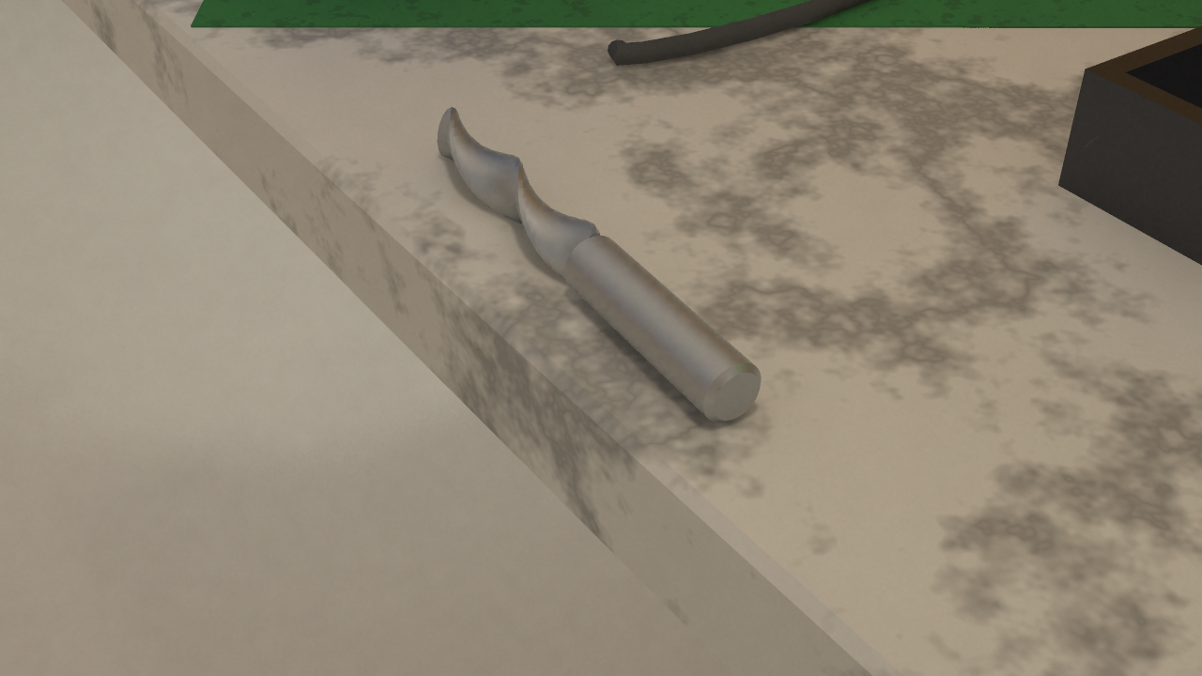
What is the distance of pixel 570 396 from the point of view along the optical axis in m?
0.237

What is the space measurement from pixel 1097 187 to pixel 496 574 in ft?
2.944

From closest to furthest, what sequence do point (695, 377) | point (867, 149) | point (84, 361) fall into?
point (695, 377)
point (867, 149)
point (84, 361)

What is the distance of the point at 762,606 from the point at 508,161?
108 millimetres

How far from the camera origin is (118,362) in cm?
134.6

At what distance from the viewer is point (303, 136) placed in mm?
303

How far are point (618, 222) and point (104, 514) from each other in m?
1.011

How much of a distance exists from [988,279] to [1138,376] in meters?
0.034

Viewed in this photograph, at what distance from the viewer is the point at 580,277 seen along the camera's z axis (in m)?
0.248

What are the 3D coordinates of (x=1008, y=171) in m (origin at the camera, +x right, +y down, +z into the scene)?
(0.084, -0.034, 0.293)

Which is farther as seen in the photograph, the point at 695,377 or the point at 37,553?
the point at 37,553

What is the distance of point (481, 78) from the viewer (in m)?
0.325

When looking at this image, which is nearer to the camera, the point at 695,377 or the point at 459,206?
the point at 695,377

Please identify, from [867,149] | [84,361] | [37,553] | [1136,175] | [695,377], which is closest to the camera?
[695,377]

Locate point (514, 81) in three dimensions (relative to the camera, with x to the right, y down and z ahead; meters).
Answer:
(-0.020, -0.058, 0.324)

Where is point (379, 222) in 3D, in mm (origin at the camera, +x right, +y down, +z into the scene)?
(-43, -23, 279)

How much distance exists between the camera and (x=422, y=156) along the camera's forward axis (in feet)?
0.974

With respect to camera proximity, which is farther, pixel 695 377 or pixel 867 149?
pixel 867 149

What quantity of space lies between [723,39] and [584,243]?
0.340 ft

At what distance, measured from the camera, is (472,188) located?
279 millimetres

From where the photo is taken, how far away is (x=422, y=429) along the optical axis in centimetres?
127.2

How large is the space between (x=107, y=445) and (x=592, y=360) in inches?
43.39

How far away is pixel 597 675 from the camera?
1052 millimetres
